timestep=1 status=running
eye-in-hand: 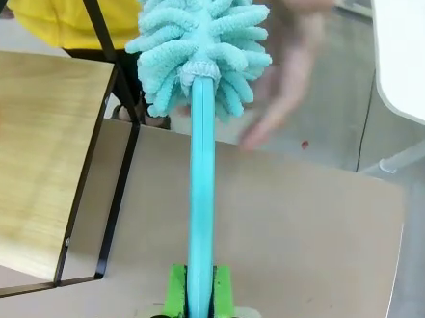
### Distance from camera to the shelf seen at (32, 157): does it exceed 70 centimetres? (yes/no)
no

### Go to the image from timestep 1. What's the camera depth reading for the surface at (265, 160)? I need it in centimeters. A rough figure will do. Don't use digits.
forty-six centimetres

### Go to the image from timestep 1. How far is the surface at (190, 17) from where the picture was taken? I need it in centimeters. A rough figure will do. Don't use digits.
fourteen centimetres

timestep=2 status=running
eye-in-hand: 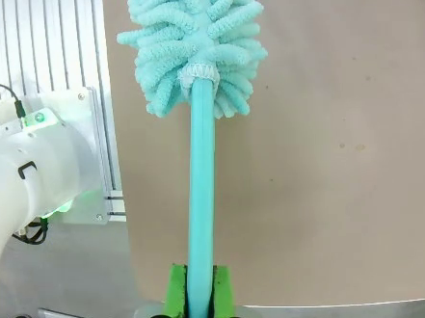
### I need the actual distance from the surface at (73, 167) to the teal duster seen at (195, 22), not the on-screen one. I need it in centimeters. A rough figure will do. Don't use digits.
forty-one centimetres

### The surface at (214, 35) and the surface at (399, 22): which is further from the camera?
the surface at (399, 22)

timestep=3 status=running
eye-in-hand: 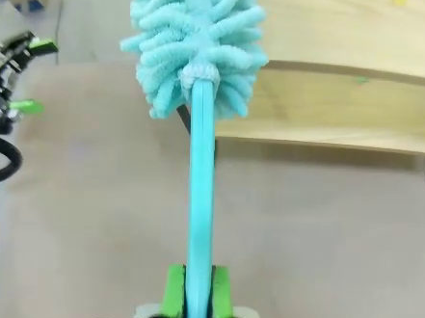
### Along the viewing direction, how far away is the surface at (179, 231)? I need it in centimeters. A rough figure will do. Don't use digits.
fifty-six centimetres

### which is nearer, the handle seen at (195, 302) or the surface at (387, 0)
the handle seen at (195, 302)

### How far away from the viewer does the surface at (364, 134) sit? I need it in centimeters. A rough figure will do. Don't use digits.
forty centimetres

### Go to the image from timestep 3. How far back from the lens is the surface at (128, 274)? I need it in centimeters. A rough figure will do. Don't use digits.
fifty-five centimetres

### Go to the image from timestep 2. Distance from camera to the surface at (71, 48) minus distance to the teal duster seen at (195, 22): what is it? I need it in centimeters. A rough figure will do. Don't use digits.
thirty-six centimetres

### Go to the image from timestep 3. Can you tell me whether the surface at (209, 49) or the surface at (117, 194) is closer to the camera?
the surface at (209, 49)

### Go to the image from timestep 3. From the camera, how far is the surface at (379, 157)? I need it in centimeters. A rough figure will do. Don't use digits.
fifty-five centimetres

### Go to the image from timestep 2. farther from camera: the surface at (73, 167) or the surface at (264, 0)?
the surface at (73, 167)

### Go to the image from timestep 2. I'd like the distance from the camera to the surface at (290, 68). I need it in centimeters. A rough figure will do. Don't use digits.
thirty-six centimetres

